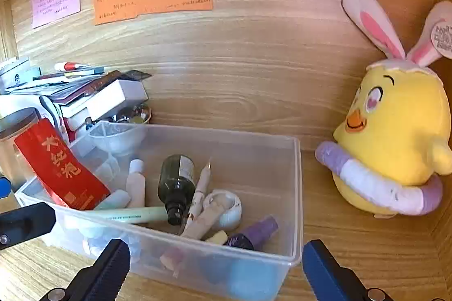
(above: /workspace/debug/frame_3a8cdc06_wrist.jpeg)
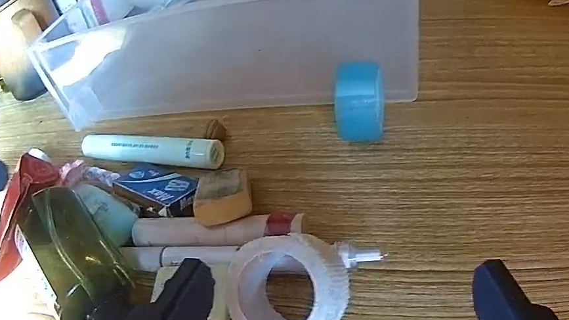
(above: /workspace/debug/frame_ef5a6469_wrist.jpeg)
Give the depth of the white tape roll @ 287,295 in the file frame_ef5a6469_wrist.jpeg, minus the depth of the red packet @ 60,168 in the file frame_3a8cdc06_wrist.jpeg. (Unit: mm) -87
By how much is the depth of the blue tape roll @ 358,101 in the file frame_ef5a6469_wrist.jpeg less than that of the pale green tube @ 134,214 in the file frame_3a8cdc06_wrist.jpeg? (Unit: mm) 58
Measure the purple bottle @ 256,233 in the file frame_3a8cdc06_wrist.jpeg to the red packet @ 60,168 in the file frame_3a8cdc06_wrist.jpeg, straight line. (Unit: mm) 215
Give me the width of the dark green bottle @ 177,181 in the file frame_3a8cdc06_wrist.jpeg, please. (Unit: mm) 39
